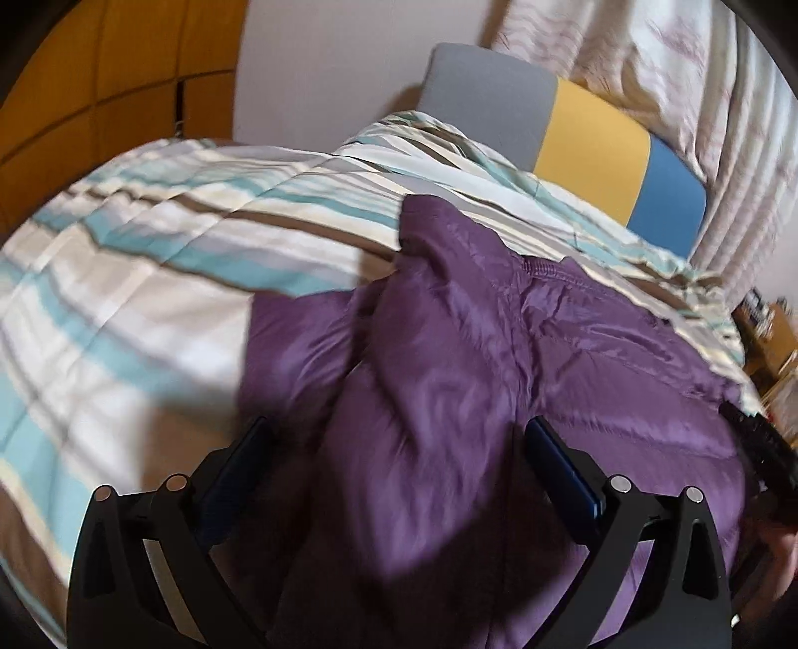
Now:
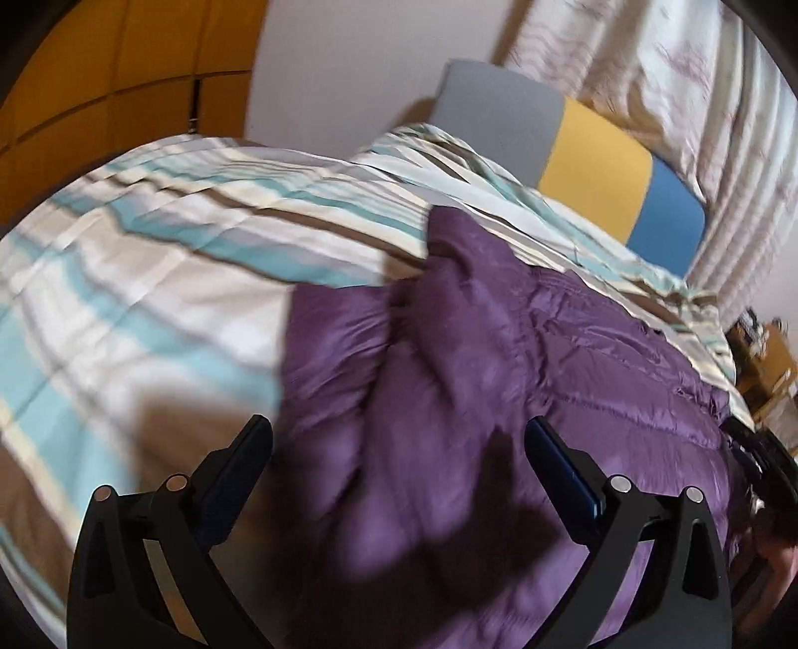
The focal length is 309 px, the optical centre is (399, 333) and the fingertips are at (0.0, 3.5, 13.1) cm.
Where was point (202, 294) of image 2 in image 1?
[167, 311]
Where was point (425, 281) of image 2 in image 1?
[393, 287]
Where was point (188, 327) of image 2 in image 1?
[150, 350]
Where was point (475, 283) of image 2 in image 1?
[452, 288]
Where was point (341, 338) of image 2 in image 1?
[302, 361]
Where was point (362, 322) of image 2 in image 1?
[326, 339]
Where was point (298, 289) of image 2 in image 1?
[255, 300]
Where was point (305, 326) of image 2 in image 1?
[263, 345]
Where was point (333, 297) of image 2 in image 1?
[294, 309]
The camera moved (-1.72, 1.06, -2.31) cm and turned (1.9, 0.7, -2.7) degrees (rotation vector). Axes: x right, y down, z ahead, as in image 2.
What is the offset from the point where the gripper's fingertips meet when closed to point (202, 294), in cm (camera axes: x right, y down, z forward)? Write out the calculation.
Match in image 1: (167, 311)
Lens distortion: too large to triangulate
Depth by eye ≈ 18.2 cm
Right of the camera ≈ -13.7 cm
Down from the camera ≈ -2.7 cm
Offset = (right, down, depth) - fingertips = (-13.7, -2.7, 18.2) - (0.0, 3.5, 13.1) = (-13.7, -6.2, 5.1) cm
If I closed now, would that point be between the fingertips? no
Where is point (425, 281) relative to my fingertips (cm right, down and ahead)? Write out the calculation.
Match in image 1: (393, 287)
Lens distortion: small
Without the rotation = (393, 287) rotated by (-1.9, -0.7, 2.7) degrees = (391, 297)
Parallax in x = 391 - 425 = -34 px
Pixels from centre = 391 - 399 = -8 px
Depth = (focal length · move right - pixels from centre · move ahead) / parallax = (309 · (-1.72) - (-8) · (-2.31)) / (-34) = (-531.48 - 18.48) / (-34) = -549.96 / (-34) = 16.2 cm
Right of the camera = (x - centre x) · depth / focal length = (425 - 399) · 16.2 / 309 = 1.4 cm
Down from the camera = (y - centre y) · depth / focal length = (281 - 333) · 16.2 / 309 = -2.7 cm
Offset = (right, down, depth) - fingertips = (1.4, -2.7, 16.2) - (0.0, 3.5, 13.1) = (1.4, -6.2, 3.1) cm
If I closed now, would that point be between the fingertips? no
